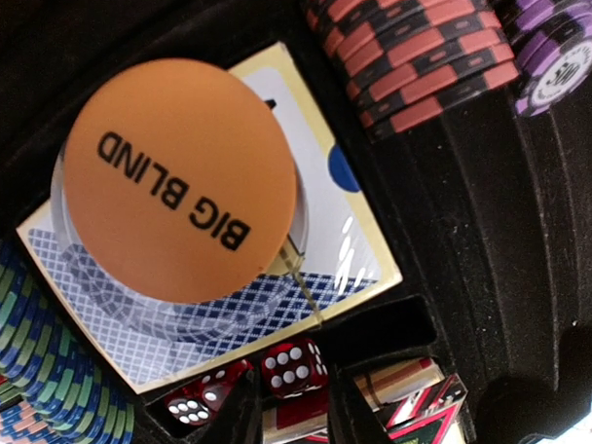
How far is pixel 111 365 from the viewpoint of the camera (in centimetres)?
8.8

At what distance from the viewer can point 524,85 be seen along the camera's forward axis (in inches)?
2.54

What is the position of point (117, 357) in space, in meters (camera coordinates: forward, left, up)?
(0.086, 0.054, -0.042)

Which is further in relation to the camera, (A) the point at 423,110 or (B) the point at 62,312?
(B) the point at 62,312

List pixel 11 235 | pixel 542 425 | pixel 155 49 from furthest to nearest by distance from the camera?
pixel 542 425, pixel 11 235, pixel 155 49

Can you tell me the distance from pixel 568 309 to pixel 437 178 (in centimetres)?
9.8

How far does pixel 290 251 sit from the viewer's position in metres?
0.07

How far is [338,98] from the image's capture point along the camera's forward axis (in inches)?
2.74

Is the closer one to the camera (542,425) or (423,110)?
(423,110)

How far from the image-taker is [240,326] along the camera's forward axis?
0.258ft

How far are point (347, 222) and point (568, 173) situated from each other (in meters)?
0.09

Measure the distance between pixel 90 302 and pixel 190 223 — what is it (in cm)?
4.8

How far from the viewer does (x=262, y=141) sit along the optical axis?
0.06 m

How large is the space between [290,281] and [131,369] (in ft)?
0.20

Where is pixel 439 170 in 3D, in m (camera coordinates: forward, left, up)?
(0.092, -0.043, 0.015)

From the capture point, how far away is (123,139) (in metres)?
0.06

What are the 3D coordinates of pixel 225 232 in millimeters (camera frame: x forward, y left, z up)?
(62, 13, -2)

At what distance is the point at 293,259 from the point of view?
75 mm

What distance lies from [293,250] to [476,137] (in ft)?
0.20

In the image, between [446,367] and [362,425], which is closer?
[362,425]

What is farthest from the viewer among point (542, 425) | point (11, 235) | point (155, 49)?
point (542, 425)

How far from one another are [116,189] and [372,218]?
0.06m

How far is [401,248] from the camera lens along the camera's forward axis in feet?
0.26
